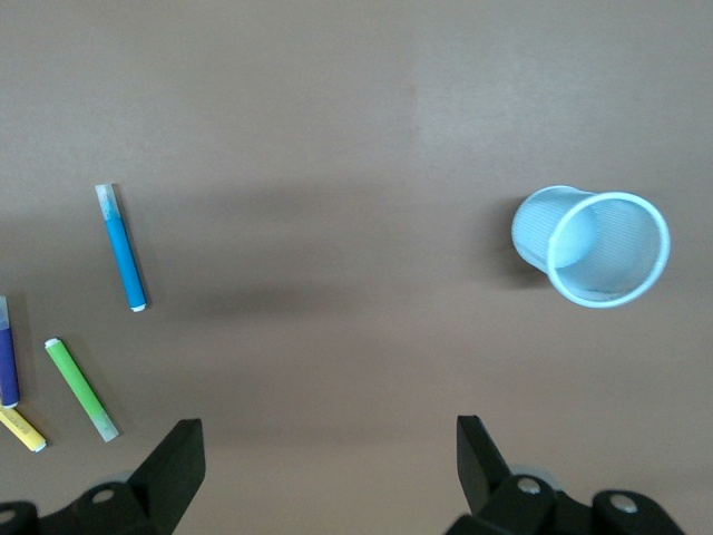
Q1. depth of the point at (110, 414)
Give it in centimetres. Roughly is fine.
A1. 49

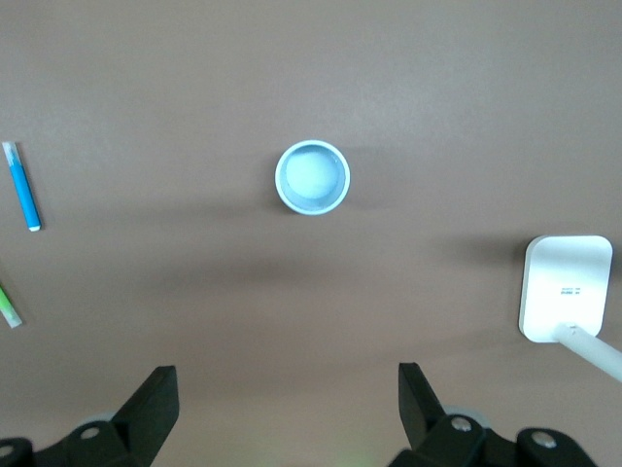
Q2. depth of the point at (387, 85)
Give it in centimetres. Roughly is fine.
A2. 52

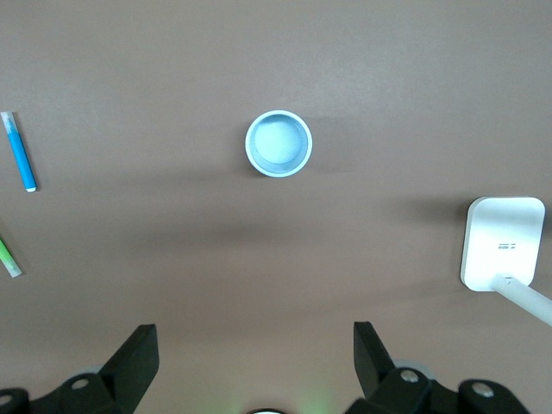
Q3. depth of the point at (341, 124)
Give it in centimetres. Roughly is fine.
A3. 53

